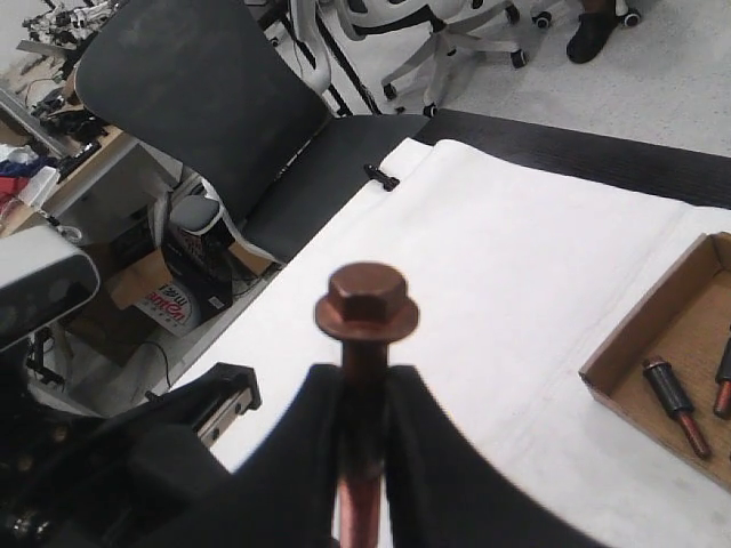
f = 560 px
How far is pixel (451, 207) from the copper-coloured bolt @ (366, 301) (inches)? It's about 22.7 inches.
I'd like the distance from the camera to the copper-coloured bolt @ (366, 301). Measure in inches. Depth: 3.9 inches.
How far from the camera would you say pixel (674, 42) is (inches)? About 68.7 inches from the camera.
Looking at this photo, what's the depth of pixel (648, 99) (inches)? Pixel (648, 99) sits about 64.9 inches away.
